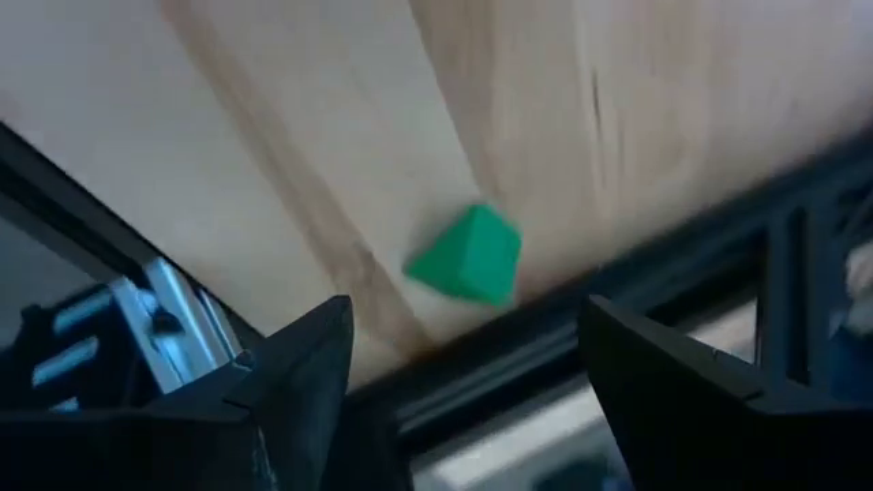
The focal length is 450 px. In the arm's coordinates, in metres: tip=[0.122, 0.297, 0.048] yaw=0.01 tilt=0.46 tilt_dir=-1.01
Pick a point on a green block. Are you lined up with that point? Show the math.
Green block: at (465, 266)
Where the gripper would land: (421, 180)
Offset right in the picture ≈ 0.012 m
Offset up in the picture ≈ -0.026 m
Picture right, in the arm's axes = (cos(yaw), sin(yaw)) = (cos(0.01), sin(0.01)) = (1.000, 0.010)
Picture up, in the arm's axes = (-sin(yaw), cos(yaw)) = (-0.010, 1.000)
Move = offset right × picture right + offset up × picture up = 0.012 × (1.000, 0.010) + (-0.026) × (-0.010, 1.000) = (0.012, -0.026) m
New position = tip + move = (0.122, 0.297) + (0.012, -0.026) = (0.134, 0.271) m
Distance to move = √(0.012² + (-0.026)²) = 0.029 m
Lined up (within 0.02 m)? 0.029 ≥ 0.02, so no
